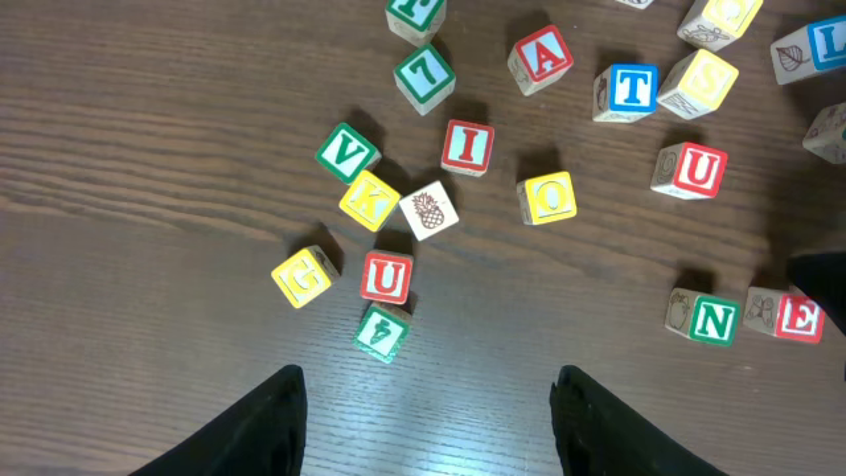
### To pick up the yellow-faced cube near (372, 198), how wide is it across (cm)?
Approximately 3.1 cm.

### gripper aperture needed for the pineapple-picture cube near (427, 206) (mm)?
30 mm, roughly.

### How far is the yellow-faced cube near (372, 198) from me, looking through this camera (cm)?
Depth: 27.8 cm.

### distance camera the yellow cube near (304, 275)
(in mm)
281 mm, roughly.

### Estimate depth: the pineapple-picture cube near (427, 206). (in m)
Maybe 0.278 m.

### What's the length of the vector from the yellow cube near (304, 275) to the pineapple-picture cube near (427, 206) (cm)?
Around 9.2 cm.

